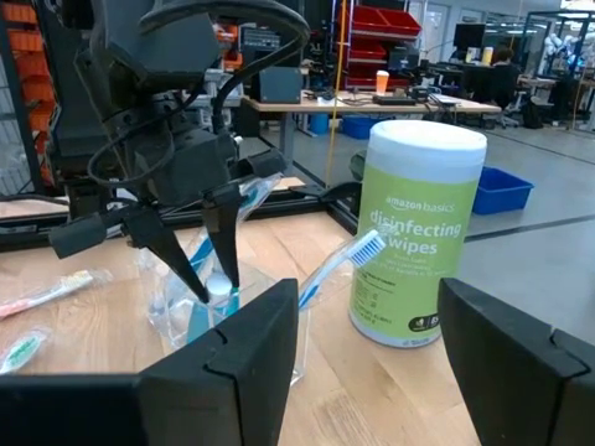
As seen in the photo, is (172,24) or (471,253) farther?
(471,253)

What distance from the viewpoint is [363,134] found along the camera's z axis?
12.715ft

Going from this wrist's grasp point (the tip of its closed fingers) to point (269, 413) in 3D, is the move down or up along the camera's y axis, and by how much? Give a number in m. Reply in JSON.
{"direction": "down", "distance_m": 0.017}

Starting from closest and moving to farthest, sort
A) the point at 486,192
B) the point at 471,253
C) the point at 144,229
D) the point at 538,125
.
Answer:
the point at 144,229 → the point at 471,253 → the point at 486,192 → the point at 538,125

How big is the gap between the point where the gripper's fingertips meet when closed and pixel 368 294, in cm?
29.7

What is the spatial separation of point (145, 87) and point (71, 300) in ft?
1.020

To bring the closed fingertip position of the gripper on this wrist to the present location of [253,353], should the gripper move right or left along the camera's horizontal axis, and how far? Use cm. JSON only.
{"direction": "left", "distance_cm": 2.7}

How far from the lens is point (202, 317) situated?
1.150 feet

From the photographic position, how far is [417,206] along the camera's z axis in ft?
1.099

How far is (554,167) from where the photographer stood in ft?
13.590

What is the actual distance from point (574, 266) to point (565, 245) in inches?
10.80

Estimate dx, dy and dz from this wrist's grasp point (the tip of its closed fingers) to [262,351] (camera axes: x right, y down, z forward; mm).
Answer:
(-25, 3, -38)

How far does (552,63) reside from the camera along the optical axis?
5.424m

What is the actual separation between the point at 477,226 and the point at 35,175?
277.9 centimetres

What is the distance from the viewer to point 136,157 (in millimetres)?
276

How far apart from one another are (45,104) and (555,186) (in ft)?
13.227

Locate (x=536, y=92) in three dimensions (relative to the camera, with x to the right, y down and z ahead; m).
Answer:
(3.531, -1.938, 5.631)

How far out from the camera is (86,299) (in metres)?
0.465

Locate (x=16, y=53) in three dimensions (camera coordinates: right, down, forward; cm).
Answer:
(-139.3, -84.3, 210.1)

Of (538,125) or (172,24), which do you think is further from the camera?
(538,125)

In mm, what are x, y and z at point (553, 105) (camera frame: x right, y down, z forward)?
(3766, -1726, 5576)

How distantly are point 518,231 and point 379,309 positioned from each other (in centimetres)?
270.8

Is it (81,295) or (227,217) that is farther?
(81,295)

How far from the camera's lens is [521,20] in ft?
17.426

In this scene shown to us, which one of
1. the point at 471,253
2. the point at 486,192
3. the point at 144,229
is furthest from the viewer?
the point at 486,192

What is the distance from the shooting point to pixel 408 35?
467.4 centimetres

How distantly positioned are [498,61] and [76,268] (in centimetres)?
569.1
